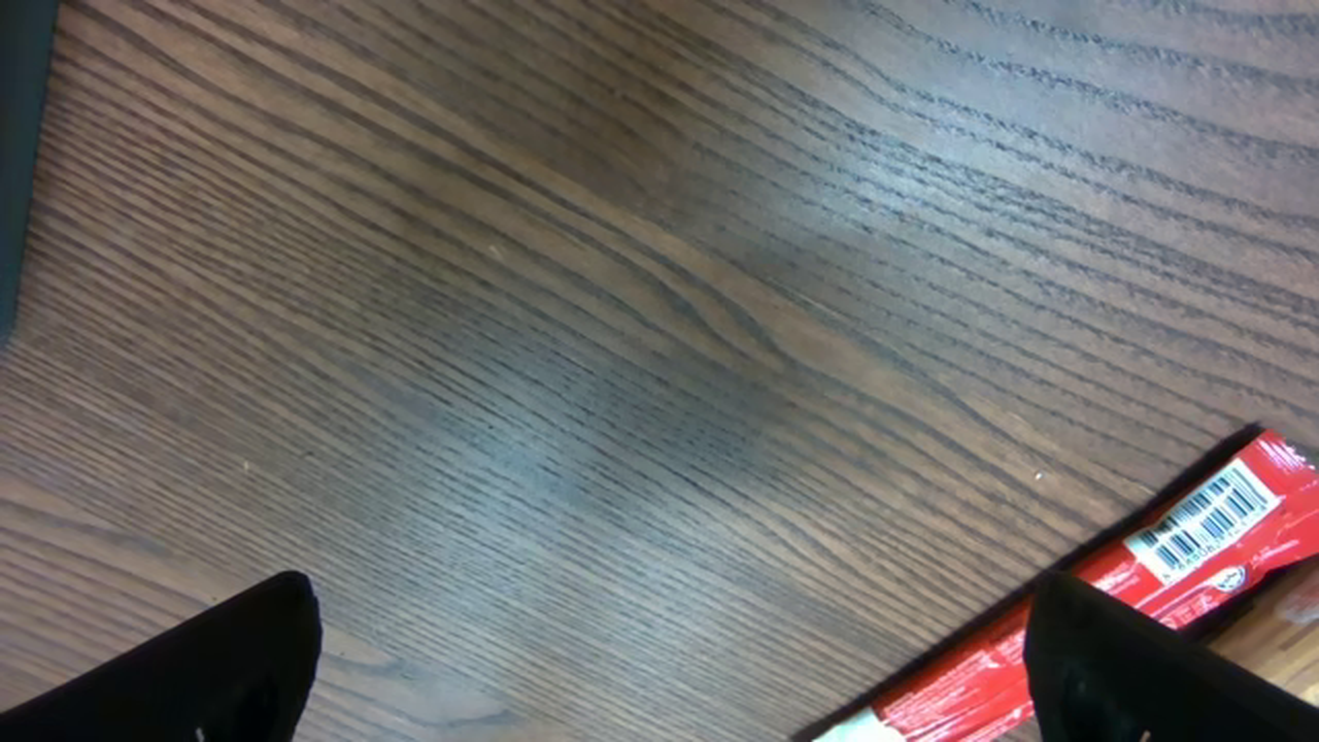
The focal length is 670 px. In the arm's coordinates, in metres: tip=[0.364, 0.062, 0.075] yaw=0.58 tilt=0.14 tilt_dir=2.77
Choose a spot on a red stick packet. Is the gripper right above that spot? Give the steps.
Red stick packet: pixel (1233, 532)
Going straight down, the gripper lands at: (684, 397)
Gap right in the picture ≈ 0.137 m
Gap up in the picture ≈ -0.026 m
Picture right, in the arm's axes = (cos(yaw), sin(yaw)) = (cos(0.58), sin(0.58)) = (0.836, 0.548)
Picture up, in the arm's axes = (-sin(yaw), cos(yaw)) = (-0.548, 0.836)
Move = gap right × picture right + gap up × picture up = 0.137 × (0.836, 0.548) + (-0.026) × (-0.548, 0.836) = (0.129, 0.053) m
Goal = tip + move = (0.364, 0.062) + (0.129, 0.053) = (0.493, 0.115) m
Length of the move = √(0.129² + 0.053²) = 0.139 m
Lined up (within 0.02 m)? 0.139 ≥ 0.02, so no
